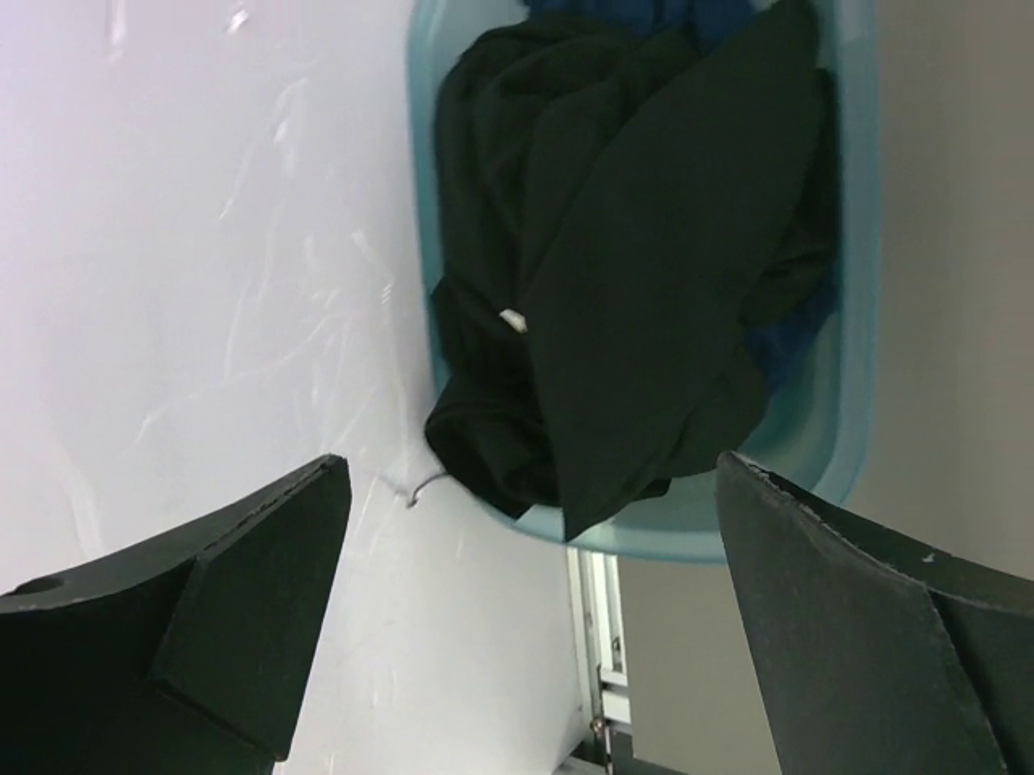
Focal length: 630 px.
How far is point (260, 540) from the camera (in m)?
0.103
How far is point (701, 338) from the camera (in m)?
0.294
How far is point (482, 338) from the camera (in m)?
0.380
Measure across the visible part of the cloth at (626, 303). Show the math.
Physical size ≈ 25.0 cm
Opposite edges: (620, 507), (636, 36)
Size in the image = √((636 - 620)² + (507 - 36)²) = 471 px
